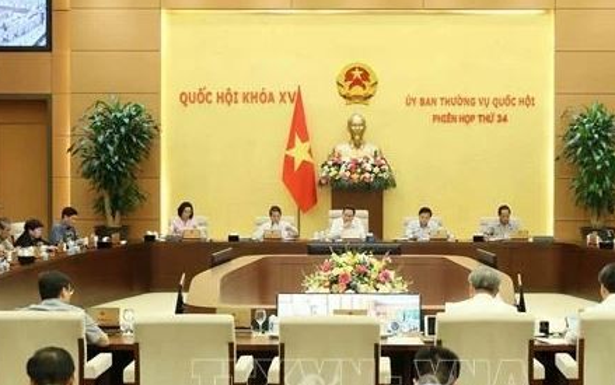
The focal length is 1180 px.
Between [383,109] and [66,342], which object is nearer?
[66,342]

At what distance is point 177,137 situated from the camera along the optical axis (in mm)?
14756

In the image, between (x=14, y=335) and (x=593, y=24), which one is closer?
(x=14, y=335)

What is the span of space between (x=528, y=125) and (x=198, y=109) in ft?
13.5

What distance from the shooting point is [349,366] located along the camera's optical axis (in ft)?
18.0

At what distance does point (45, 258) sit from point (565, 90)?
6.84 m

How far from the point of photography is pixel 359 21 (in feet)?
48.1

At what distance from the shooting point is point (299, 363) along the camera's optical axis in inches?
215

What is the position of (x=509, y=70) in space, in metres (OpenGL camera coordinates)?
(2.49, 1.51, -14.53)

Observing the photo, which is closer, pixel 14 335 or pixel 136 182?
pixel 14 335

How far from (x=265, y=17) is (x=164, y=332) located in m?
9.56

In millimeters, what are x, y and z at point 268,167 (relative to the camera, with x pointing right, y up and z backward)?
(-487, 313, -14755)

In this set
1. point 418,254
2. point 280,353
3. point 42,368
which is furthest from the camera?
point 418,254

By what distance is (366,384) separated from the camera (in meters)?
5.50

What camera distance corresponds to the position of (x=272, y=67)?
14.7m

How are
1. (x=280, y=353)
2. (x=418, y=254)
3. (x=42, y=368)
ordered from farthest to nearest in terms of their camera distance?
1. (x=418, y=254)
2. (x=280, y=353)
3. (x=42, y=368)

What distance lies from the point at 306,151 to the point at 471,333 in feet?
29.9

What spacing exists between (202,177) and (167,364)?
365 inches

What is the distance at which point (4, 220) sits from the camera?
12135mm

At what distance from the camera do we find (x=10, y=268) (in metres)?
9.75

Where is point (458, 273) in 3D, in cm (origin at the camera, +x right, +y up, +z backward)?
(132, -71, -1023)

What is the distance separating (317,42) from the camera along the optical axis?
578 inches

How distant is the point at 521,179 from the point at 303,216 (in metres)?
2.76
